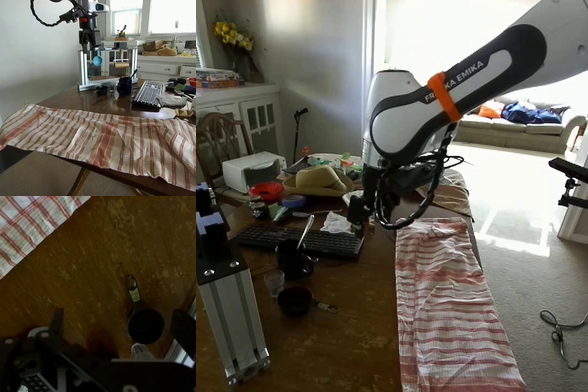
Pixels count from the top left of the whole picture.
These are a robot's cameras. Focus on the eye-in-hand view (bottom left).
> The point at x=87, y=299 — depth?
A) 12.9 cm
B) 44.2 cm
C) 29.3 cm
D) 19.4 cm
B) 44.2 cm
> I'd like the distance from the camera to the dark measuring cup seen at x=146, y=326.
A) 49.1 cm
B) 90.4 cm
A) 49.1 cm
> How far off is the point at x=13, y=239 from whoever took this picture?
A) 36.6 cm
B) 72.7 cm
A) 36.6 cm
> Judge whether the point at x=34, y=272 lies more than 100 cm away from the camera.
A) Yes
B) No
B) No
